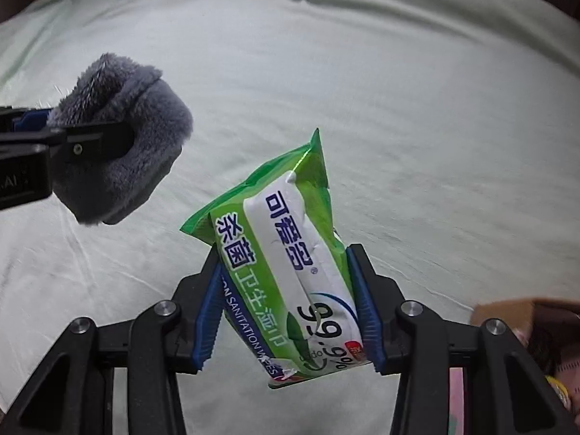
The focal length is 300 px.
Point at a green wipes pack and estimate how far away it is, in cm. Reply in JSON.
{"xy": [289, 301], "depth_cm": 9.0}
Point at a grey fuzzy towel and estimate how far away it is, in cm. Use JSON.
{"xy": [117, 89], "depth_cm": 13.2}
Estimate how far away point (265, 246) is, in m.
0.09
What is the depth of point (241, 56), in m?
0.37
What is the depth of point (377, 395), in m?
0.20
